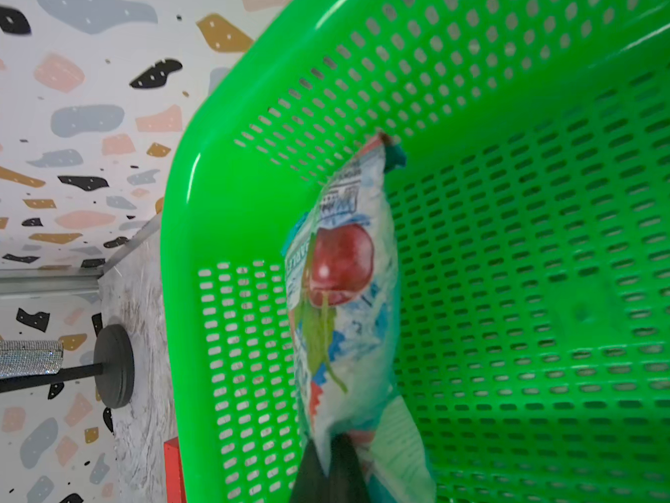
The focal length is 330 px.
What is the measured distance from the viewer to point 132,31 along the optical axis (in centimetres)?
22.5

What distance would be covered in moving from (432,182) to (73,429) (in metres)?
0.642

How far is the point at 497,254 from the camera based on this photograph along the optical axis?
170 mm

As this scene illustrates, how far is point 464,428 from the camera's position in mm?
177

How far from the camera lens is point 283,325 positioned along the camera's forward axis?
0.210 metres

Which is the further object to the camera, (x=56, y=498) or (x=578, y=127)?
(x=56, y=498)

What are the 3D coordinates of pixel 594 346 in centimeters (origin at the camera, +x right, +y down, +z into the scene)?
(11.3, 3.9, 14.5)

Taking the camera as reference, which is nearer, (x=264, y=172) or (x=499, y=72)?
(x=499, y=72)

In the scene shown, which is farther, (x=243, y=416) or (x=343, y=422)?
(x=243, y=416)

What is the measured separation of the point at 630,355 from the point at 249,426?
18.4 cm

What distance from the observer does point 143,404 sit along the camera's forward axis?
0.440 metres

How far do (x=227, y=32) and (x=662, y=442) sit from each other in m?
0.317

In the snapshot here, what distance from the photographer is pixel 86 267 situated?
0.559 m

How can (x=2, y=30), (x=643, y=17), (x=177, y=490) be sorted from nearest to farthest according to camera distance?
1. (x=643, y=17)
2. (x=2, y=30)
3. (x=177, y=490)

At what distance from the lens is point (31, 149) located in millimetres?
296

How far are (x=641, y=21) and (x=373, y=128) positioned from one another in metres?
0.111

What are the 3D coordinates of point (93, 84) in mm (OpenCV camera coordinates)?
(-182, -116, 255)

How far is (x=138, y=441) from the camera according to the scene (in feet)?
1.469

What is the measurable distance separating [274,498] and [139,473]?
0.389 m

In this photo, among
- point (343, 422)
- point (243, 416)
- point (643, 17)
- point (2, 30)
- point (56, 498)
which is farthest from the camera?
point (56, 498)

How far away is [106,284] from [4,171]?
0.255 meters

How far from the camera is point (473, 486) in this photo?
17.2 centimetres

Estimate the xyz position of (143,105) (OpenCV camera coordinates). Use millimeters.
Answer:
(-161, -113, 284)
